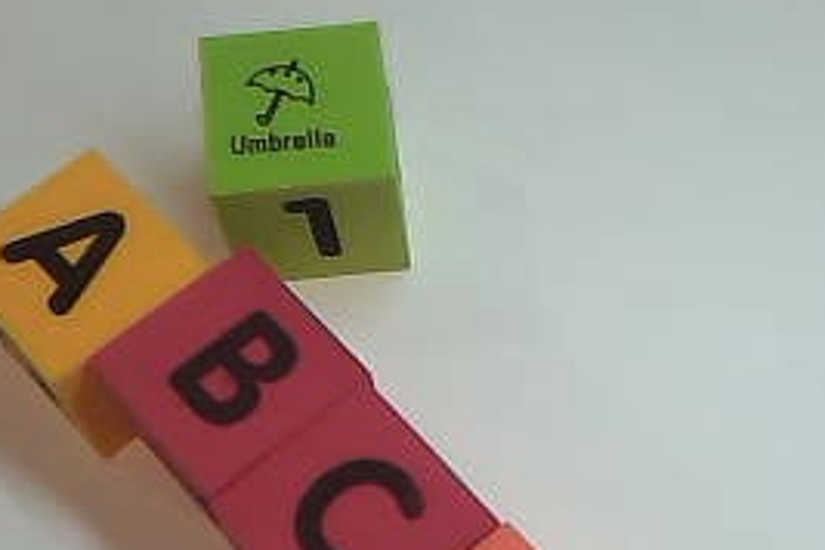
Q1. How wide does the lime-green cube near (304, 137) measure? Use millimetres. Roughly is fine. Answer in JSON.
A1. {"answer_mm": 51}

